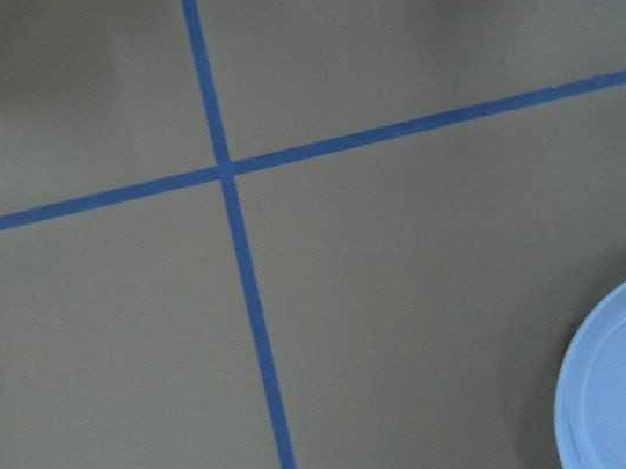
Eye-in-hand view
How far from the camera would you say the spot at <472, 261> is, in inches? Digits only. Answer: 14.2
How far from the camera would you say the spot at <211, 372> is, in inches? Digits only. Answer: 14.1
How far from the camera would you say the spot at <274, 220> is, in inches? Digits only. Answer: 14.3
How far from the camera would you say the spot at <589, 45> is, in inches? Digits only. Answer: 14.5
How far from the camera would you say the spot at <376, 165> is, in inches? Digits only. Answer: 14.3
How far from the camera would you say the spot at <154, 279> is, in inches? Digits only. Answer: 14.2
